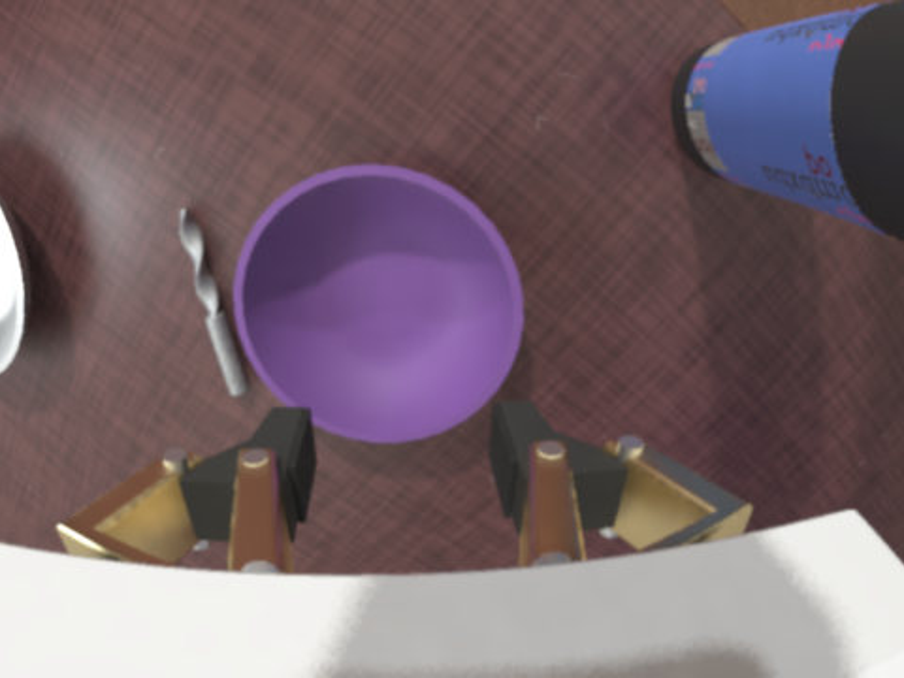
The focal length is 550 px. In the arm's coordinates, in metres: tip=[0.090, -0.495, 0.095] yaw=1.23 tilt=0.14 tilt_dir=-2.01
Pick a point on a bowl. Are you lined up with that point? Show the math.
Bowl: at (379, 304)
Going straight down, the gripper lands at: (431, 308)
Error right in the picture ≈ -0.018 m
Error up in the picture ≈ 0.001 m
Picture right, in the arm's axes = (cos(yaw), sin(yaw)) = (cos(1.23), sin(1.23)) = (0.334, 0.942)
Picture up, in the arm's axes = (-sin(yaw), cos(yaw)) = (-0.942, 0.334)
Move = error right × picture right + error up × picture up = -0.018 × (0.334, 0.942) + 0.001 × (-0.942, 0.334) = (-0.007, -0.017) m
New position = tip + move = (0.090, -0.495) + (-0.007, -0.017) = (0.083, -0.512) m
Distance to move = √((-0.007)² + (-0.017)²) = 0.018 m
Lined up (within 0.02 m)? 0.018 < 0.02, so yes
